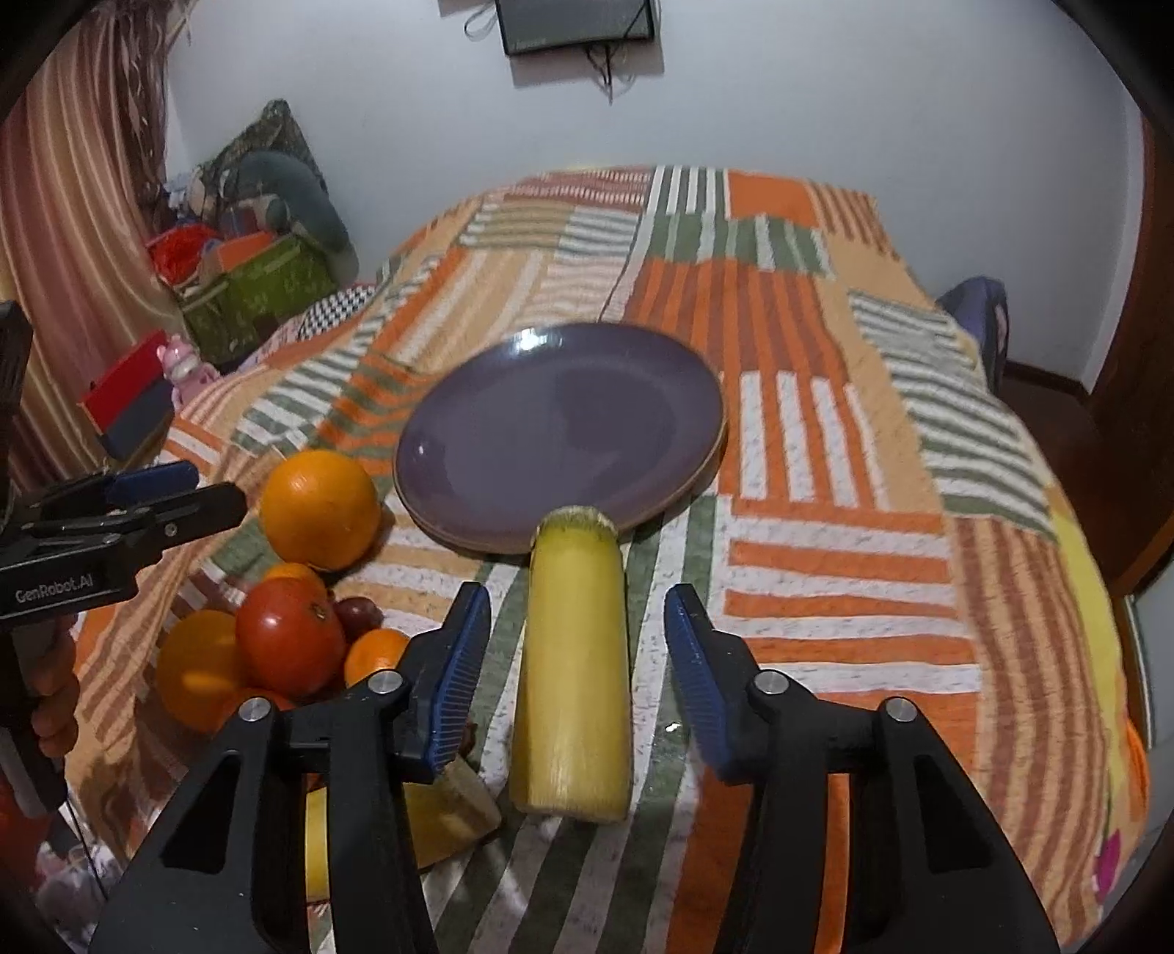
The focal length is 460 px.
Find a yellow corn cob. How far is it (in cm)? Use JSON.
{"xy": [573, 661], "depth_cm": 13.6}
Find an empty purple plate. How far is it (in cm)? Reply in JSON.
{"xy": [562, 430], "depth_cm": 25.9}
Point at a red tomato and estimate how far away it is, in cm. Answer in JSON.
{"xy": [290, 635], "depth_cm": 14.3}
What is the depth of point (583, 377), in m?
0.287
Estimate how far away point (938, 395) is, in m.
0.237
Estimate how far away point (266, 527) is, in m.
0.196
